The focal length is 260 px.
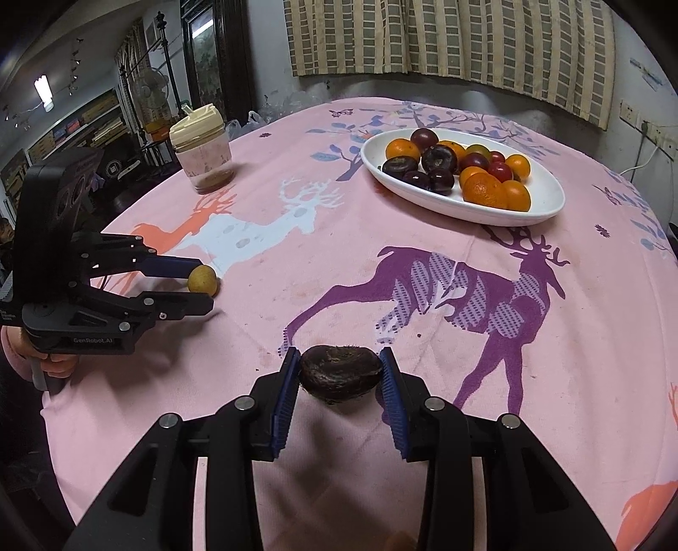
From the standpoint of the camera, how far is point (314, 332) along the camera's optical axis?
166mm

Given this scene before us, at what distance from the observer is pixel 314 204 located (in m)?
0.26

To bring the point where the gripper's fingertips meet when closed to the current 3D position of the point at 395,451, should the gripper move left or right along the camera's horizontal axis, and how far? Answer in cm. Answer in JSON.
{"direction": "right", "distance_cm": 2.7}

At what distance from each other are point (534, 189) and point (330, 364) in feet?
1.07

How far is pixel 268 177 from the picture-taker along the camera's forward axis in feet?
1.06

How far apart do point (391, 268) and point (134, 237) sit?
0.23 m

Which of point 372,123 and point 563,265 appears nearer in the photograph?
point 563,265

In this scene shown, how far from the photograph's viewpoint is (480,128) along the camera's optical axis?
40.4 centimetres

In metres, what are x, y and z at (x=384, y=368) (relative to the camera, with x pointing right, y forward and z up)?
(0.018, 0.107, -0.034)

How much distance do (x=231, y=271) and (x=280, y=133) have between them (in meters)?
0.38

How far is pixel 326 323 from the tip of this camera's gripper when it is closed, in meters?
0.04

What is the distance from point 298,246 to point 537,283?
203 millimetres

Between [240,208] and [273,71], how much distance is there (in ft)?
4.80

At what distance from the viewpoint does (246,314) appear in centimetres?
18.0

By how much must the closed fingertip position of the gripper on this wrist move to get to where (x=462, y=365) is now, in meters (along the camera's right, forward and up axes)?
(0.072, 0.009, -0.009)

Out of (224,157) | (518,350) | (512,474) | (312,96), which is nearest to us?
(512,474)

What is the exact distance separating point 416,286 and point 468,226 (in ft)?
0.30

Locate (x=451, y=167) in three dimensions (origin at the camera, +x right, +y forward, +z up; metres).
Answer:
(0.122, 0.246, 0.133)

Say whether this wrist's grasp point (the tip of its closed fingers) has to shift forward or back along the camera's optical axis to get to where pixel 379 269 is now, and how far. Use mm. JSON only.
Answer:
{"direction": "forward", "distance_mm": 64}

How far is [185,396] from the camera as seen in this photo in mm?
138

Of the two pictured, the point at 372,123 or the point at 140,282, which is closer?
the point at 140,282

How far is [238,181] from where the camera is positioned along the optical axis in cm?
33.0

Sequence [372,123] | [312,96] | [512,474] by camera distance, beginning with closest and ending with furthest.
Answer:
[512,474]
[372,123]
[312,96]

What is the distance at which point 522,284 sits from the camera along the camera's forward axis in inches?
6.59

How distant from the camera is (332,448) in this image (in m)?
0.12

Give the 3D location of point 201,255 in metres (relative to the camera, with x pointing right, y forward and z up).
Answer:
(-0.137, 0.231, 0.033)

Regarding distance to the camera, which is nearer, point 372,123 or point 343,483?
point 343,483
